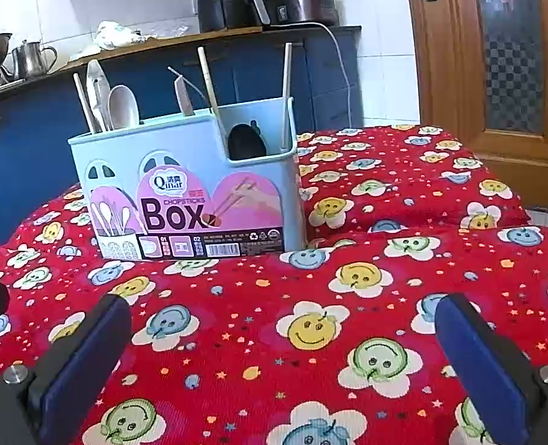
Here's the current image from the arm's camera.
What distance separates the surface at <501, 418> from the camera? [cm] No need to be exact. approximately 6 cm
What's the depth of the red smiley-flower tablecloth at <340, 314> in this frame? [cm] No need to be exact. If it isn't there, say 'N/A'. approximately 20 cm
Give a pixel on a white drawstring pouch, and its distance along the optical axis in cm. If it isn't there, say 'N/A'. N/A
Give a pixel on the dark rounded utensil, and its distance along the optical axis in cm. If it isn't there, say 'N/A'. <246, 140>, 30 cm
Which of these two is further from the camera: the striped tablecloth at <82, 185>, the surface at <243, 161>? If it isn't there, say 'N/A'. N/A
